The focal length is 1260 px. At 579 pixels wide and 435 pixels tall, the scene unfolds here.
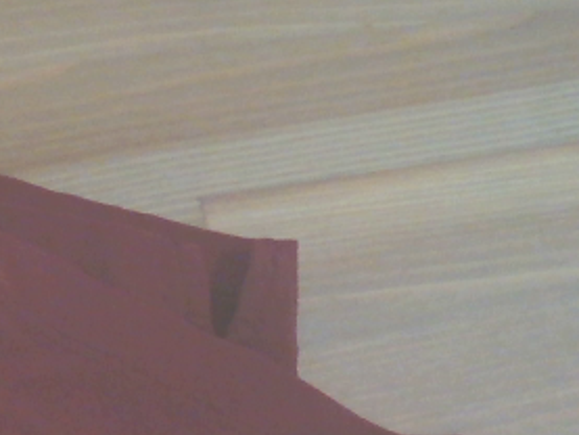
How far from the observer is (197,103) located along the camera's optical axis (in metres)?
0.350

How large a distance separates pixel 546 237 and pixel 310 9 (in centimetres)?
9.6

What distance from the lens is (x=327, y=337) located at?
0.324 m

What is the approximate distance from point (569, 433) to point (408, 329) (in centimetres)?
4.7

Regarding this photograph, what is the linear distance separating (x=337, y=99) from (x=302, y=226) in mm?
44

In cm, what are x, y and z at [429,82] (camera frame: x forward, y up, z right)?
(37.0, 4.0, 4.1)

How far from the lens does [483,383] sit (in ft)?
1.075

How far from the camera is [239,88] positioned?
355mm

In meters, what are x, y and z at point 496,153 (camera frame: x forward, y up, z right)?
(0.362, 0.018, 0.059)

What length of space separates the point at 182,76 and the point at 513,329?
4.46 inches

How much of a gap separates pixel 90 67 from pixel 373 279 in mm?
97

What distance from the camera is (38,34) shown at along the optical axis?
34.9 centimetres

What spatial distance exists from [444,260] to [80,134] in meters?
0.103

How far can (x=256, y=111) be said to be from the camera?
0.352 metres

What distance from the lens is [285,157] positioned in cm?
34.7

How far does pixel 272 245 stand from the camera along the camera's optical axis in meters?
0.314

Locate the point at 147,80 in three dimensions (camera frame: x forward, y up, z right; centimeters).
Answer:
(35.0, 3.8, -3.9)

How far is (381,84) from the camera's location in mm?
366
